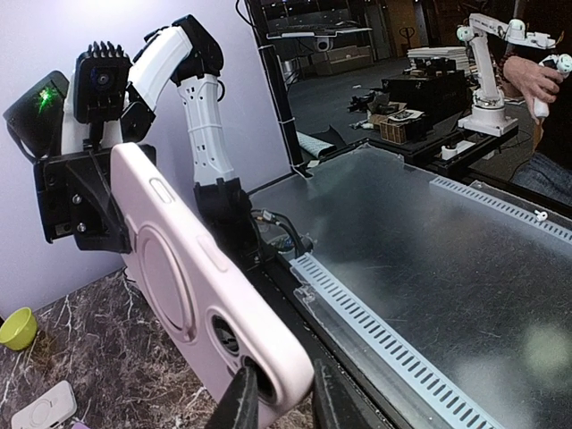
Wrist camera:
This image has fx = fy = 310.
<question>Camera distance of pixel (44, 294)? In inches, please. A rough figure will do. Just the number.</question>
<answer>26</answer>
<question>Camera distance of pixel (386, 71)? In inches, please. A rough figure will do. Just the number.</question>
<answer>195</answer>
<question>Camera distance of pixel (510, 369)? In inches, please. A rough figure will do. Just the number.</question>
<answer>10</answer>
